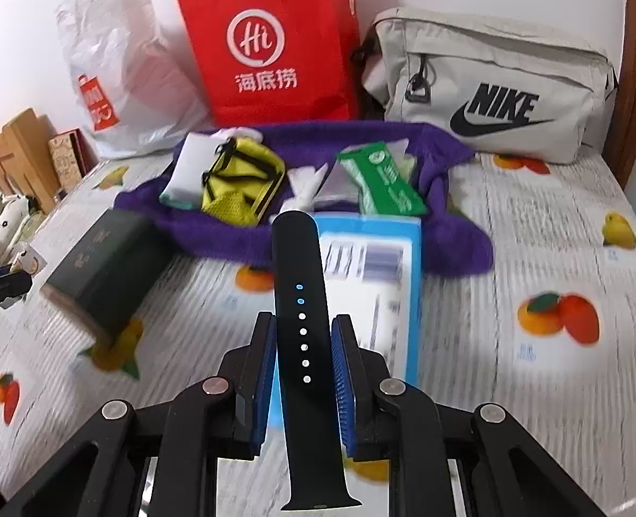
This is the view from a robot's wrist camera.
I need to know which is nearer the camera, the spot at pixel (72, 105) or the spot at pixel (122, 16). spot at pixel (122, 16)
How far does the camera sit from the spot at pixel (225, 495)? [cm] Number only. 17.0
Looking at this photo, what's the depth of the spot at pixel (454, 179)? [cm] Number only. 35.4
Where along the depth axis is the spot at pixel (318, 296), counting from the camera? [cm] Number only. 12.8
Estimate the camera's range to the spot at pixel (231, 390). [cm] Number only. 7.6
Give me the depth of the spot at pixel (463, 144). [cm] Number only. 36.1
